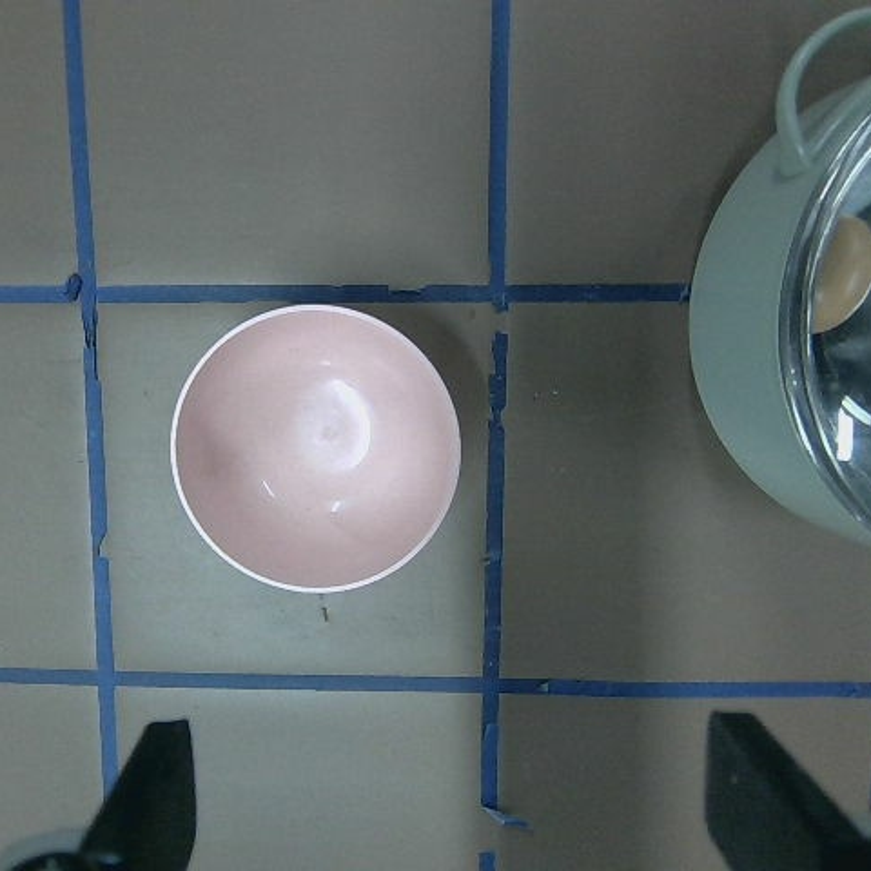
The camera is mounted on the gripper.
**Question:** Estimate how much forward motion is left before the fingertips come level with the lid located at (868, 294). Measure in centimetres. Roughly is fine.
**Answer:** 29 centimetres.

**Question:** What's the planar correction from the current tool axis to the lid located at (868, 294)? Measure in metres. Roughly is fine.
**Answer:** Right by 0.24 metres, up by 0.10 metres.

